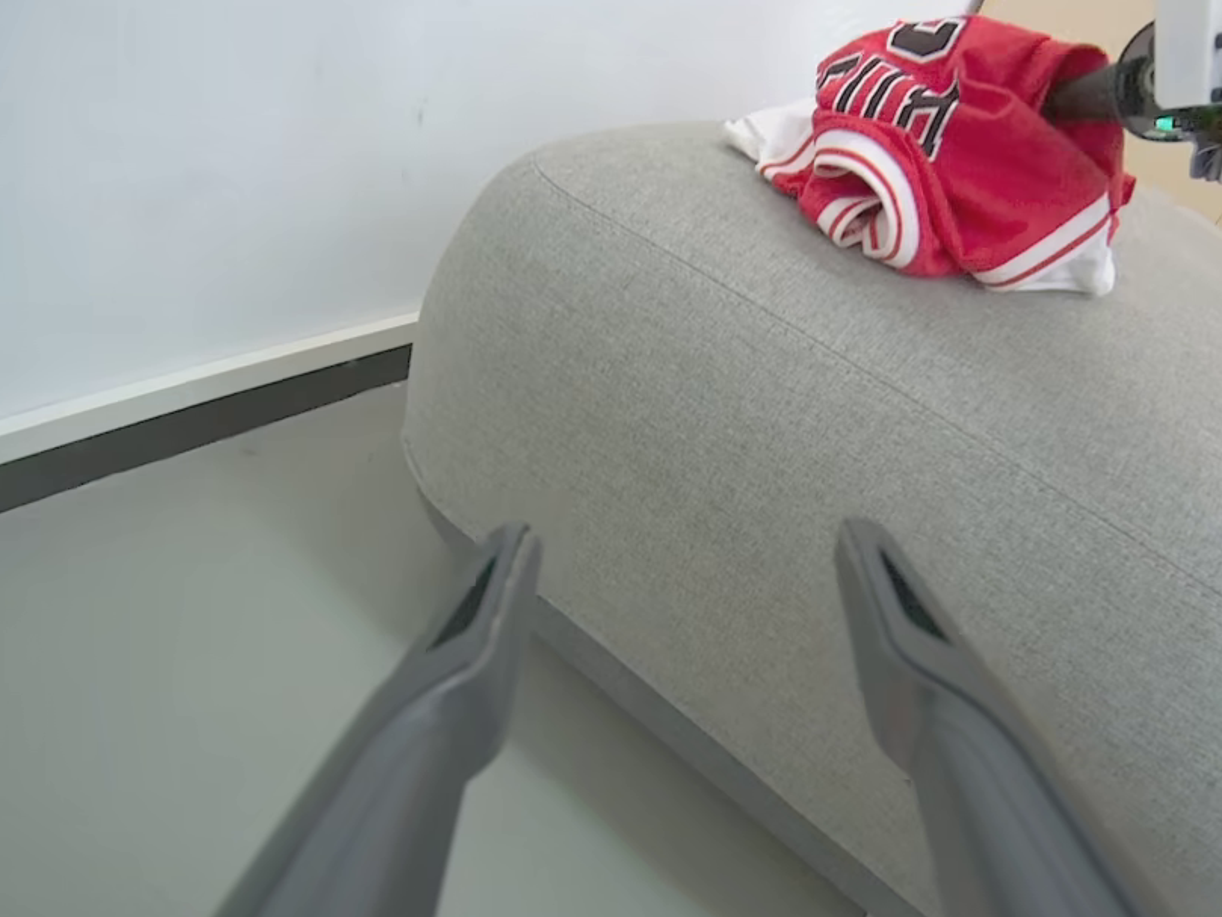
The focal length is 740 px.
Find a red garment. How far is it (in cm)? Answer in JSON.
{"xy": [956, 136], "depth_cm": 33.7}
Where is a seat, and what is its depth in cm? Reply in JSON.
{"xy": [911, 437], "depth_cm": 31.8}
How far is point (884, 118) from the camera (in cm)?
34.4
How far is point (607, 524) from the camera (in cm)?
39.2
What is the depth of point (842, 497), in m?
0.324
